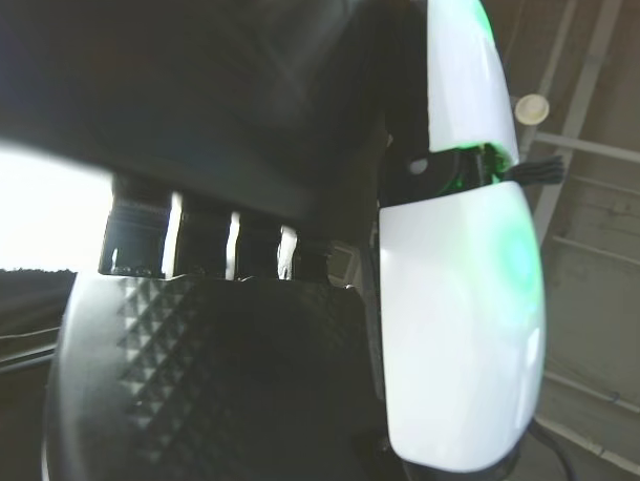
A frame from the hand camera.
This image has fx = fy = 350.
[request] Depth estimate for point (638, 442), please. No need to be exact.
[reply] I'd say 205 centimetres.
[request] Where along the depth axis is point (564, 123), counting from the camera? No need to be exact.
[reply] The depth is 219 centimetres.
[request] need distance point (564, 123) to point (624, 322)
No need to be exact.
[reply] Approximately 140 centimetres.
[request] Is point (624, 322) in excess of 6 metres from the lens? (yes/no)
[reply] No
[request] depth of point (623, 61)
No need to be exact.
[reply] I'd estimate 241 centimetres.
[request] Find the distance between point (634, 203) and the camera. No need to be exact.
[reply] It's about 235 centimetres away.
